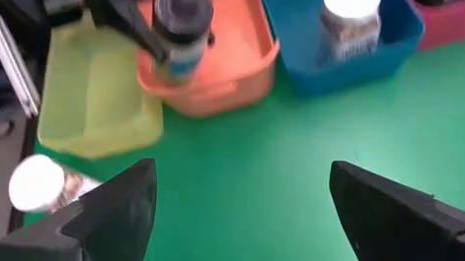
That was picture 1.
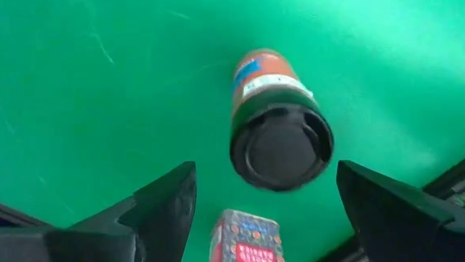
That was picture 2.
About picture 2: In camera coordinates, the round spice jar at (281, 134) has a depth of 10.3 centimetres.
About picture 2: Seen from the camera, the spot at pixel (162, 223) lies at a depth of 7.4 centimetres.
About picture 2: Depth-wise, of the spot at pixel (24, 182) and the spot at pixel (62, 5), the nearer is the spot at pixel (62, 5).
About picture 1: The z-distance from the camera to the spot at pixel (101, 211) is 6.8 centimetres.
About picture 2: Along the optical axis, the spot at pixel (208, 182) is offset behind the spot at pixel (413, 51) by 6.0 centimetres.
